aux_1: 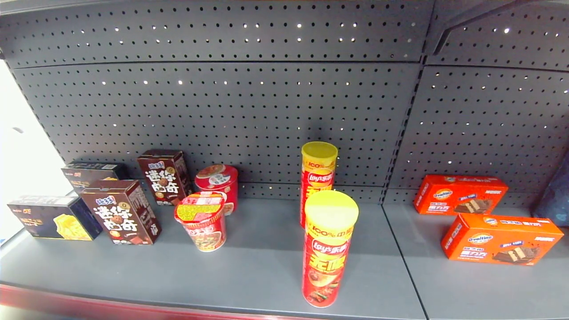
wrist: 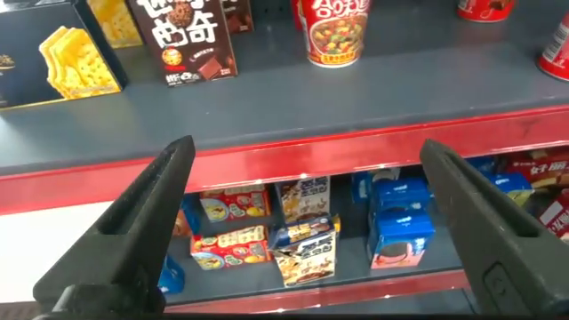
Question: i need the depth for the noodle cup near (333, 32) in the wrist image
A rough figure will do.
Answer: ~0.31m.

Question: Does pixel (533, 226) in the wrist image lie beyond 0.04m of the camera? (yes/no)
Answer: Yes.

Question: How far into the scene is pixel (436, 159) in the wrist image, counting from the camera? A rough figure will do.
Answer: ~0.11m.

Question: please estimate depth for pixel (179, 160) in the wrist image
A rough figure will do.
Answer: ~0.11m.

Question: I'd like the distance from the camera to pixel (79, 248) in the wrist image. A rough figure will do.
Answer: ~0.07m.

